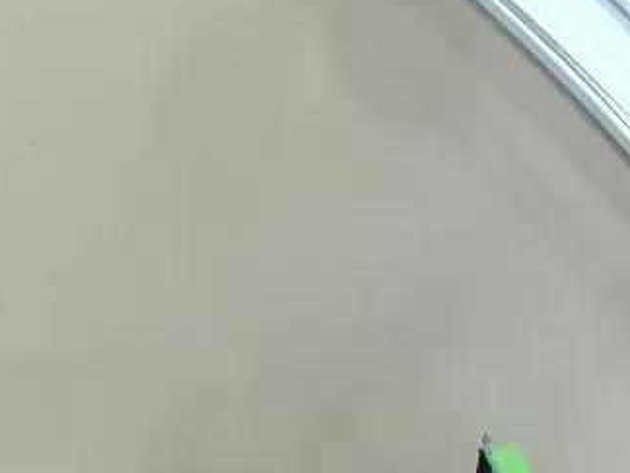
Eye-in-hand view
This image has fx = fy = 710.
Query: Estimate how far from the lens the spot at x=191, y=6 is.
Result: 26.7 cm from the camera.
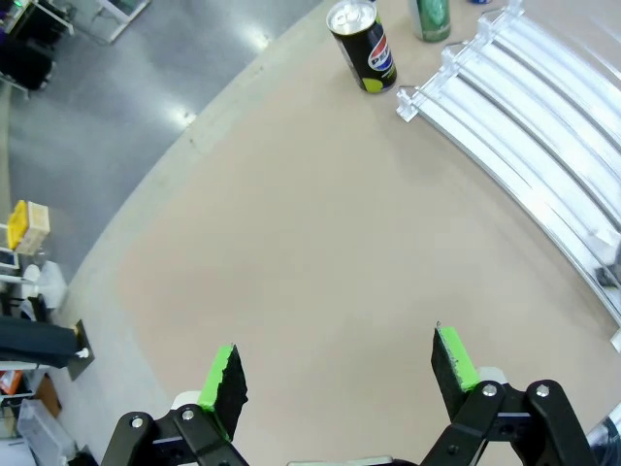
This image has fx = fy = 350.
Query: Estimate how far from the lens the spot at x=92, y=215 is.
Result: 186.2 cm from the camera.
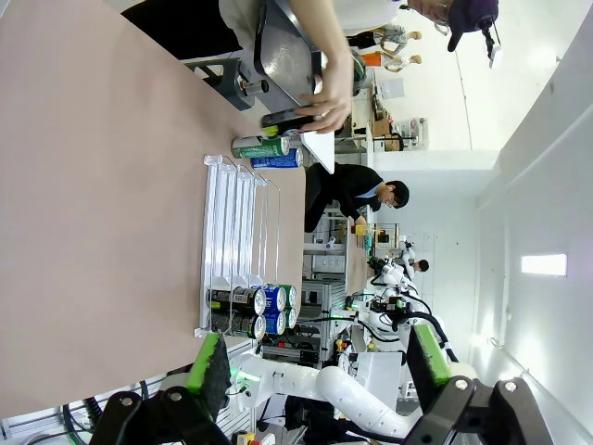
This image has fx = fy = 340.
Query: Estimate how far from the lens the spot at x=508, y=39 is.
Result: 382.8 cm from the camera.
